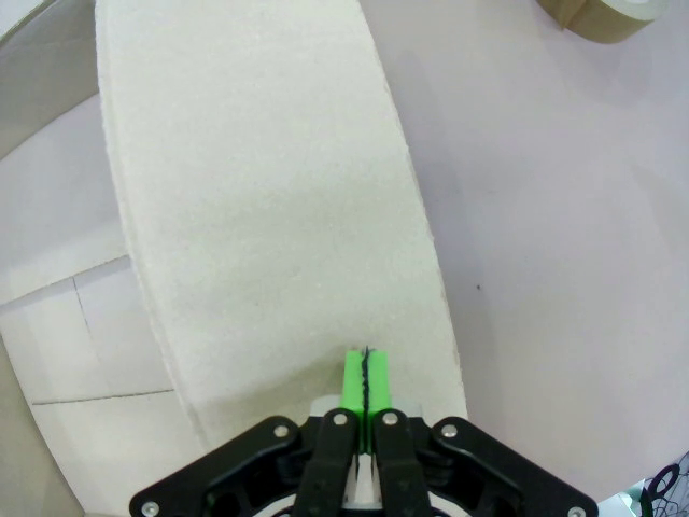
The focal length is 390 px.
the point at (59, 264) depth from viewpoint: 23 centimetres
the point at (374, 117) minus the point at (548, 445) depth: -11 centimetres
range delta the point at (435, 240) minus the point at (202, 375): 9 centimetres
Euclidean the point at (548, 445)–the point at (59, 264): 39 centimetres
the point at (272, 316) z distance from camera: 14 centimetres
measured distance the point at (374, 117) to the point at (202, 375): 12 centimetres
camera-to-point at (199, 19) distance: 12 centimetres
